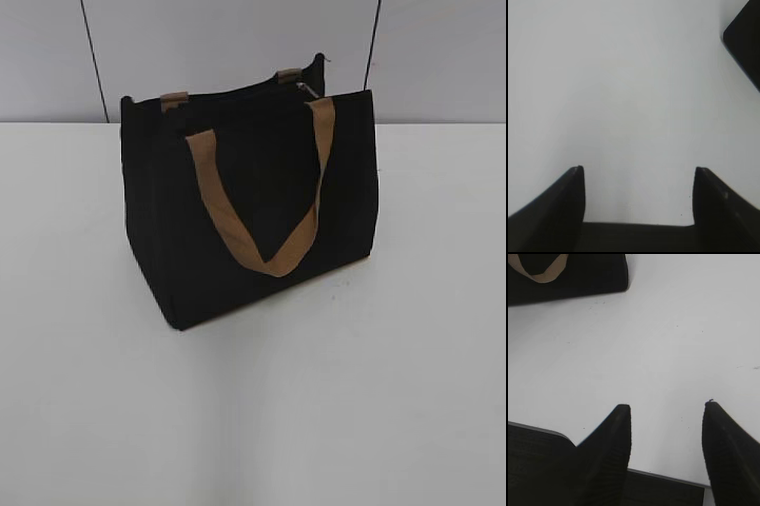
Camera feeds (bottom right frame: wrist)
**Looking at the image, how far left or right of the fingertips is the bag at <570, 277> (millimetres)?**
Left 156 mm.

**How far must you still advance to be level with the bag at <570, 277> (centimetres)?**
Approximately 36 cm.

